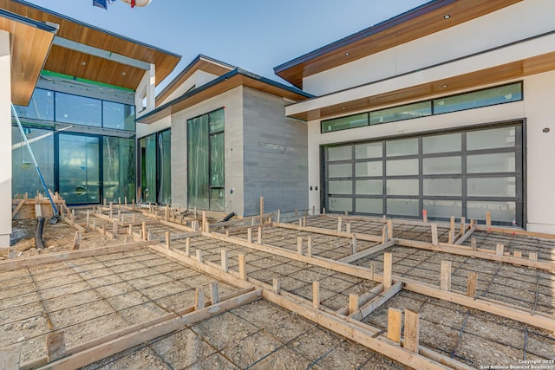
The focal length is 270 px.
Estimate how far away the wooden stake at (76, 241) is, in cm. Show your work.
Endpoints: (78, 231), (75, 250)
True span: about 31.8 cm
Span in the image = sqrt((78 - 75)^2 + (250 - 231)^2) = 19 px
Distance from the camera = focal length * true span / span in the image = 270 * 31.8 / 19 = 451.9 cm
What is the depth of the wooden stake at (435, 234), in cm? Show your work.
Endpoints: (433, 223), (435, 245)
True span: about 37.9 cm
Span in the image = sqrt((435 - 433)^2 + (245 - 223)^2) = 22 px
Distance from the camera = focal length * true span / span in the image = 270 * 37.9 / 22 = 465.1 cm
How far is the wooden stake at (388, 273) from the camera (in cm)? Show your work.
Endpoints: (388, 252), (387, 289)
True span: about 38.4 cm
Span in the image = sqrt((388 - 387)^2 + (289 - 252)^2) = 37 px
Distance from the camera = focal length * true span / span in the image = 270 * 38.4 / 37 = 280.2 cm
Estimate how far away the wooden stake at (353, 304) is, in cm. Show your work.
Endpoints: (351, 293), (350, 314)
True span: about 17.6 cm
Span in the image = sqrt((351 - 350)^2 + (314 - 293)^2) = 21 px
Distance from the camera = focal length * true span / span in the image = 270 * 17.6 / 21 = 226.3 cm
